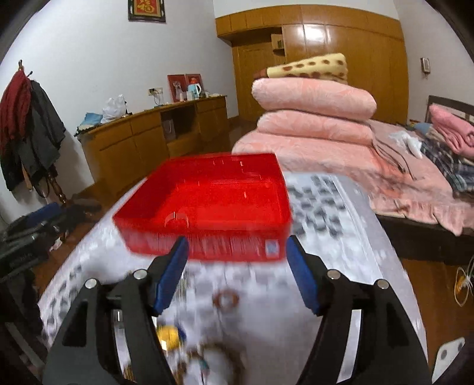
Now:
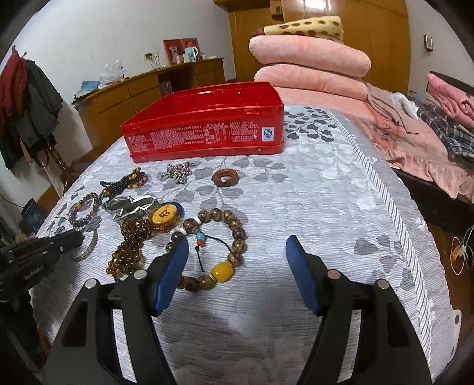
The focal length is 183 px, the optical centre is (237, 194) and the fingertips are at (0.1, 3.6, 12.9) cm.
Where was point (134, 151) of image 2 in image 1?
[129, 244]
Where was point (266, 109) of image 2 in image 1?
[269, 229]
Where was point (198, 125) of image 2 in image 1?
[195, 236]
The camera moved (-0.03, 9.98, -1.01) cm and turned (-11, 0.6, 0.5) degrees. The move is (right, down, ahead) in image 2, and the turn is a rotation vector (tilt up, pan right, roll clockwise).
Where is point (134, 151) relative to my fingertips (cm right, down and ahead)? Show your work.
Match in image 1: (129, 244)
Lens distortion: too large to triangulate
Estimated depth ≈ 25.0 cm
Right of the camera ≈ -16.4 cm
Down from the camera ≈ -6.9 cm
Offset = (right, down, depth) - fingertips = (-16.4, -6.9, 25.0) - (0.1, 3.6, 12.9) = (-16.5, -10.5, 12.1) cm
If I closed now, would that point be between the fingertips? no
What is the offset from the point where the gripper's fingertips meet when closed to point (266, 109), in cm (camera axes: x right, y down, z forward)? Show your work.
Match in image 1: (269, 229)
Lens distortion: too large to triangulate
Estimated depth ≈ 19.9 cm
Right of the camera ≈ 3.4 cm
Down from the camera ≈ -10.1 cm
Offset = (right, down, depth) - fingertips = (3.4, -10.1, 19.9) - (0.1, 3.6, 12.9) = (3.3, -13.7, 7.0) cm
If I closed now, would that point be between the fingertips? no
